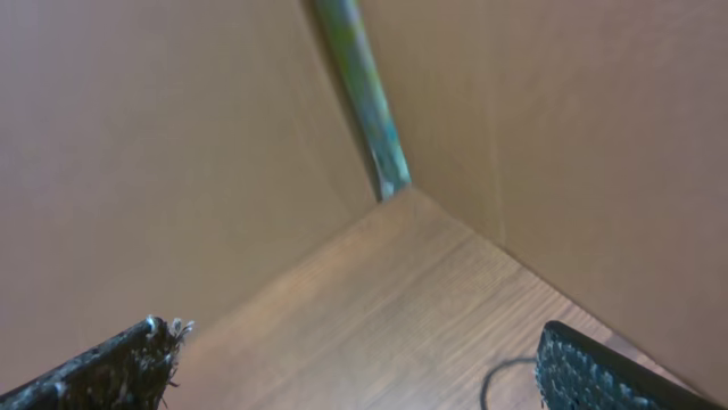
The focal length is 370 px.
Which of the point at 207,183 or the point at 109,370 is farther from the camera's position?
the point at 207,183

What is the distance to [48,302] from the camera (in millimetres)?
448

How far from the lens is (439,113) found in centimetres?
45.1

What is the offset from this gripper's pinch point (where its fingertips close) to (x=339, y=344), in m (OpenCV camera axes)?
(-0.029, 0.158, 0.407)

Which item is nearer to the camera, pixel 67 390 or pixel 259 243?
pixel 67 390

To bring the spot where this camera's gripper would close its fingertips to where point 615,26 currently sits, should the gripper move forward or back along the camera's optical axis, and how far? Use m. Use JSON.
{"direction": "forward", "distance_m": 0.128}

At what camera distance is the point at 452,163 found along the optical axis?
19.63 inches

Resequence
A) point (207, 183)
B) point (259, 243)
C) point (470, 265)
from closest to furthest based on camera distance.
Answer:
1. point (207, 183)
2. point (470, 265)
3. point (259, 243)

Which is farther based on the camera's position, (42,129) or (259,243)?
(259,243)

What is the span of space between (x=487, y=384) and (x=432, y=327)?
0.302 ft

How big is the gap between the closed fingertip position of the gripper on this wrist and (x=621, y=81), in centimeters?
25.2

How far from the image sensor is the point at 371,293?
21.30 inches

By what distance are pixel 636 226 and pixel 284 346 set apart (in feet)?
1.457

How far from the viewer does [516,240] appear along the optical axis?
1.559 feet

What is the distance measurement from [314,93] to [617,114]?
35.3 centimetres

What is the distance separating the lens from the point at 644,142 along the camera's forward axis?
0.252 m

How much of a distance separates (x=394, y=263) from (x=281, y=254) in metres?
0.184

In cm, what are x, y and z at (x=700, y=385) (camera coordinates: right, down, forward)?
(32.4, 17.4, 35.0)

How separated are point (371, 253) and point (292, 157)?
0.196 metres

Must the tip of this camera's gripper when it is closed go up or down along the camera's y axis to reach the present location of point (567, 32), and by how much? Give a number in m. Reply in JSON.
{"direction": "up", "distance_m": 0.151}

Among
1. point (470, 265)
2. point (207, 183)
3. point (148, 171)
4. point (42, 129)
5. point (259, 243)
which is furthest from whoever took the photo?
point (259, 243)

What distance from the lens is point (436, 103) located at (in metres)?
0.441

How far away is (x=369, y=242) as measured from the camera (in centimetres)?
61.0

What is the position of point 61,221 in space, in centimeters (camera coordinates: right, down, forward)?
(-33.8, 2.1, 41.3)

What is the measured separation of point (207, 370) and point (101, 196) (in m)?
0.289

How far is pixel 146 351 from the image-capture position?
3.18 inches

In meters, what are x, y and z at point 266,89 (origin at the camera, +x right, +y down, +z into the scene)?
(-0.117, -0.142, 0.460)
